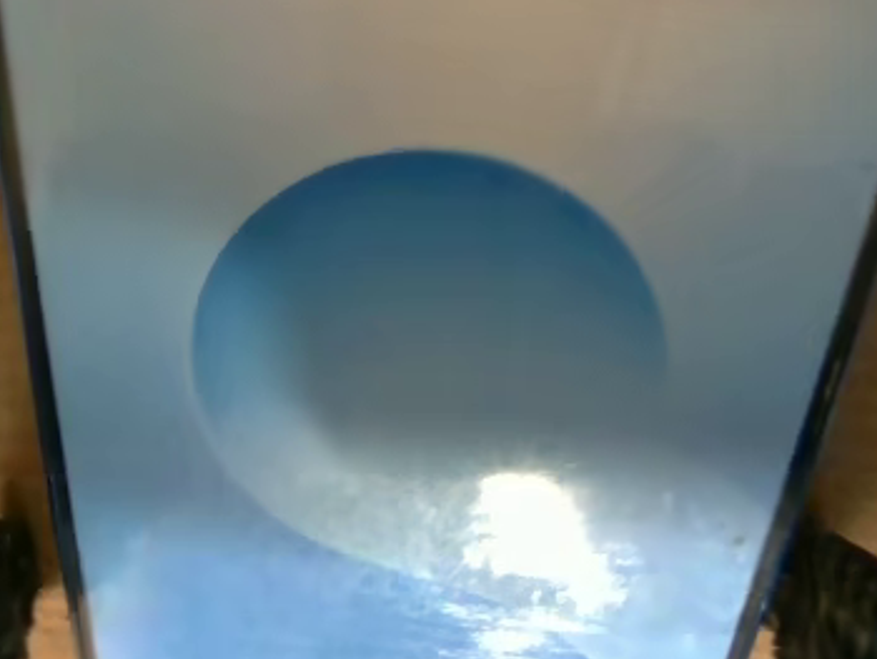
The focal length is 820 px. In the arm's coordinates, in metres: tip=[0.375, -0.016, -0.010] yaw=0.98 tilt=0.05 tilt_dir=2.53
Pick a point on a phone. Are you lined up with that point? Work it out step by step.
Phone: pixel (429, 206)
Spot straight below the gripper: (401, 569)
Offset right in the image ≈ 0.003 m
Offset up in the image ≈ 0.046 m
Image right, in the arm's axes = (cos(yaw), sin(yaw)) = (cos(0.98), sin(0.98)) = (0.557, 0.830)
Image up, in the arm's axes = (-sin(yaw), cos(yaw)) = (-0.830, 0.557)
Move = offset right × image right + offset up × image up = 0.003 × (0.557, 0.830) + 0.046 × (-0.830, 0.557) = (-0.037, 0.028) m
Goal = tip + move = (0.375, -0.016) + (-0.037, 0.028) = (0.338, 0.012) m
Length of the move = √((-0.037)² + 0.028²) = 0.046 m
Lined up (within 0.02 m)? 0.046 ≥ 0.02, so no
